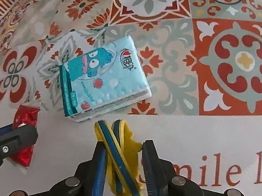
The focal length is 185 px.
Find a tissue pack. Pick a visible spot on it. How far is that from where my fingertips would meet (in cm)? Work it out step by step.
Where the fingertips would meet: at (125, 149), depth ≈ 12.9 cm
Tissue pack: at (103, 78), depth ≈ 14.0 cm
Forward = object depth − fingertip depth = 14.0 − 12.9 = 1.1 cm
Right of the fingertips ≈ -1.7 cm
Down from the fingertips ≈ -5.2 cm
Straight-line distance = √(forward² + right² + down²) = √(1.1² + (-1.7)² + (-5.2)²) = 5.6 cm
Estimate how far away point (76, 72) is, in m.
0.15
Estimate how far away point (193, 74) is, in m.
0.15
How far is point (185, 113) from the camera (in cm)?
14.0
